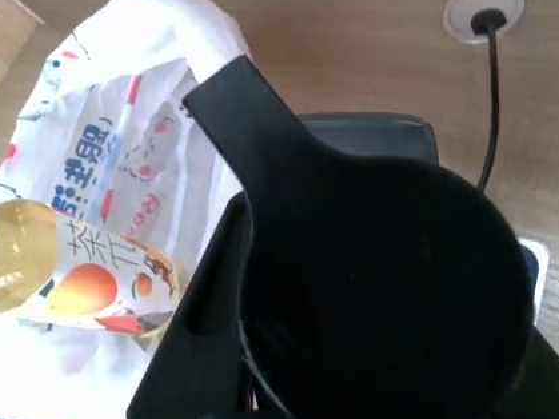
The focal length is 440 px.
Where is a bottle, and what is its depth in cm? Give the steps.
Position in the image: (38, 259)
Edges: (28, 318), (50, 207)
Size in the image = √((50 − 28)² + (318 − 207)²) = 113 px
Real size ≈ 6.8 cm
Depth = focal length × real size ÷ size in the image = 440 × 6.8 ÷ 113 = 26.5 cm
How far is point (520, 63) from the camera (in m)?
0.319
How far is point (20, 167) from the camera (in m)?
0.345
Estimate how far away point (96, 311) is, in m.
0.285
